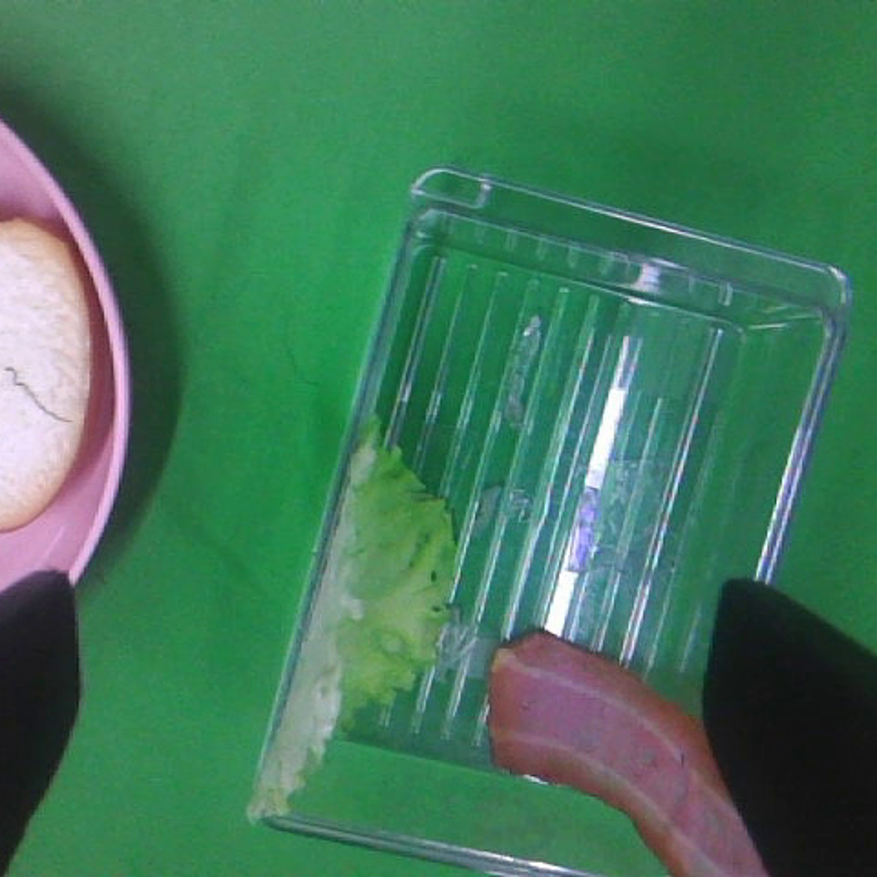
Shifting the lettuce at (379, 620) which way, left or right in the camera view, would widen the horizontal gap between it and the bacon strip at (576, 722)?
left
To approach the bacon strip at (576, 722) from its side facing toward the gripper, should you come in from the right or left, in the camera's view?
left
